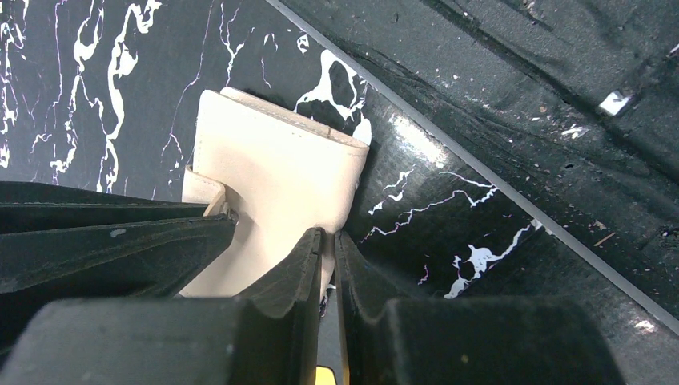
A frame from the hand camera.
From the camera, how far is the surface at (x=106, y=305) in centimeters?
The distance between the camera and the surface at (x=106, y=305) comes out to 3.3 centimeters.

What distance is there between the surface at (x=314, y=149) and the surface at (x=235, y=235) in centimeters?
Going straight from the surface at (x=314, y=149) to the surface at (x=235, y=235) covers 6.1 centimeters.

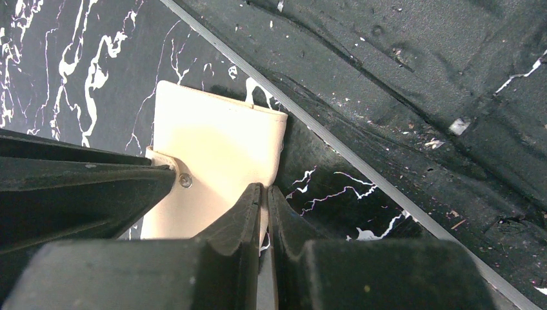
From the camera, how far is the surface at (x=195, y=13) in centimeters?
The distance between the camera and the surface at (x=195, y=13) comes out to 17.3 centimeters.

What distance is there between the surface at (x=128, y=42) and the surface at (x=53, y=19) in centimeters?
Going straight from the surface at (x=128, y=42) to the surface at (x=53, y=19) covers 10.0 centimeters.

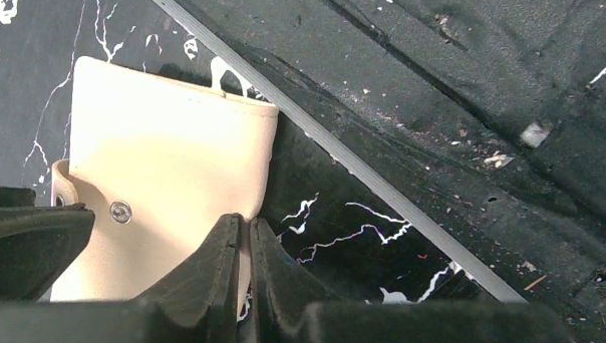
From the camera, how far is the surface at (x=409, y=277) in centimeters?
The distance between the camera and the surface at (x=409, y=277) comes out to 13.5 centimeters.

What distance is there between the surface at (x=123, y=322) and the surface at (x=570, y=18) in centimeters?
Going straight from the surface at (x=123, y=322) to the surface at (x=570, y=18) covers 12.3 centimeters.

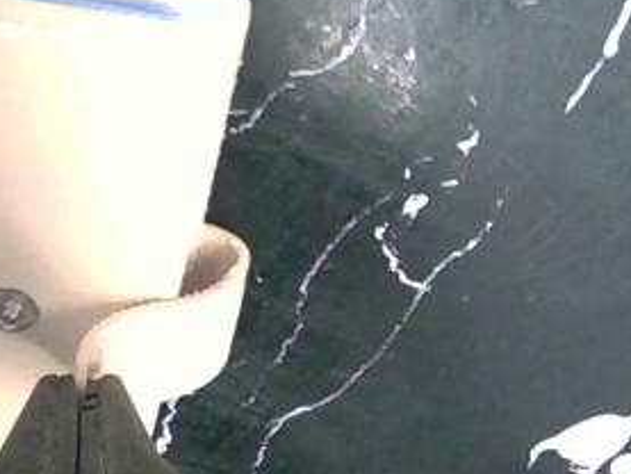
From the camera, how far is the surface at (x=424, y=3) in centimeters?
The distance between the camera and the surface at (x=424, y=3) comes out to 15.6 centimeters.

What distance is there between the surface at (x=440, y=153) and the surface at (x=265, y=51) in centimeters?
Going straight from the surface at (x=440, y=153) to the surface at (x=265, y=51) covers 3.5 centimeters.

